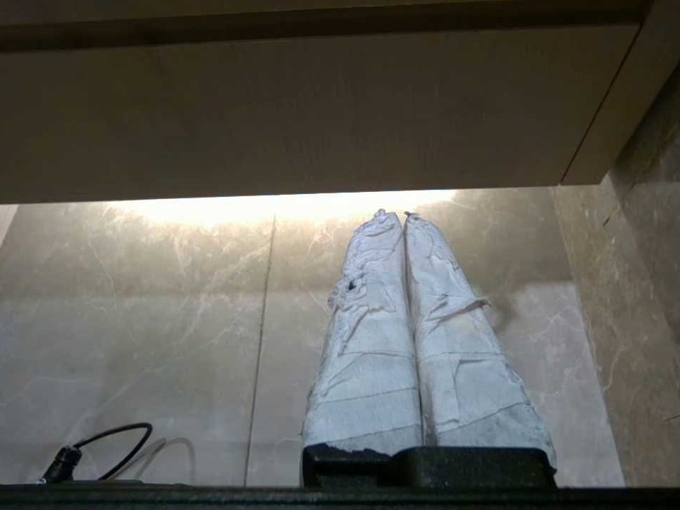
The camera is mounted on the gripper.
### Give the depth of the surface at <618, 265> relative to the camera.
Somewhere near 62.7 centimetres.

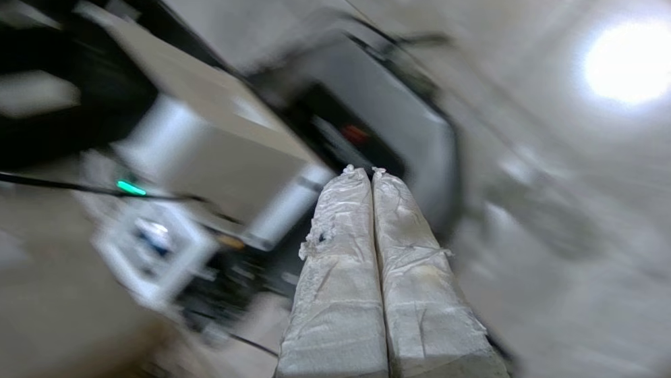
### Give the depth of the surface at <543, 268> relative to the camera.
Somewhere near 87.5 centimetres.

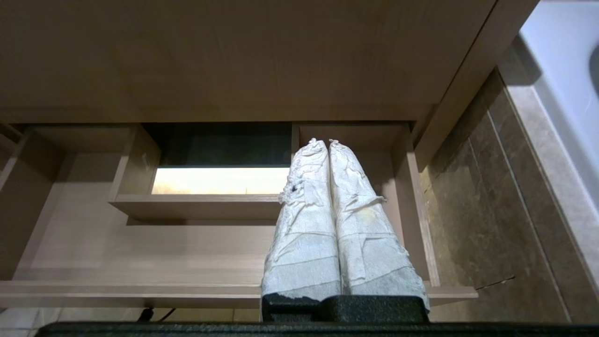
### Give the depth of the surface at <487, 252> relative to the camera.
Somewhere near 57.6 centimetres.

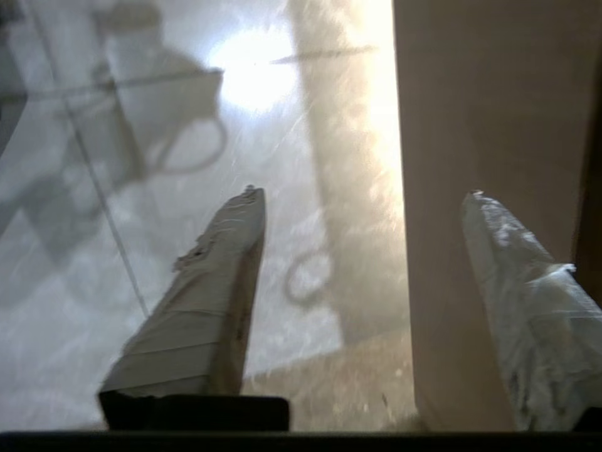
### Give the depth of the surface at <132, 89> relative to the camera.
Somewhere near 61.0 centimetres.

